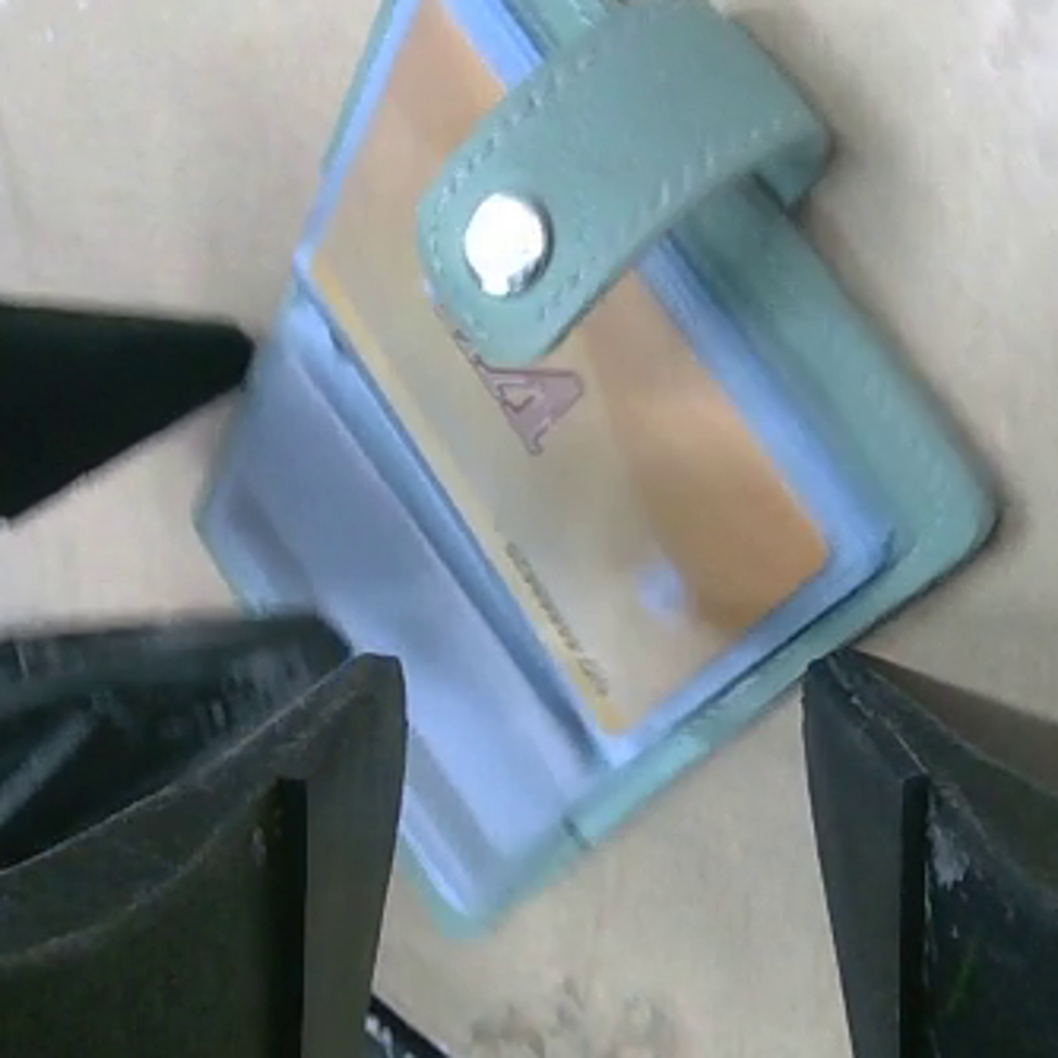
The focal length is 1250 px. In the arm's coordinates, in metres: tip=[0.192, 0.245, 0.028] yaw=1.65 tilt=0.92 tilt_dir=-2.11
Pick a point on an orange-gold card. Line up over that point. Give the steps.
Orange-gold card: pixel (606, 470)
Spot straight below the gripper: (685, 643)
Gap right in the picture ≈ -0.011 m
Gap up in the picture ≈ 0.021 m
Picture right, in the arm's axes = (cos(yaw), sin(yaw)) = (cos(1.65), sin(1.65)) = (-0.079, 0.997)
Picture up, in the arm's axes = (-sin(yaw), cos(yaw)) = (-0.997, -0.079)
Move = gap right * picture right + gap up * picture up = -0.011 * (-0.079, 0.997) + 0.021 * (-0.997, -0.079) = (-0.020, -0.013) m
New position = tip + move = (0.192, 0.245) + (-0.020, -0.013) = (0.172, 0.232) m
Distance to move = sqrt((-0.020)^2 + (-0.013)^2) = 0.024 m
Lined up before moving (within 0.02 m)? 0.024 >= 0.02, so no
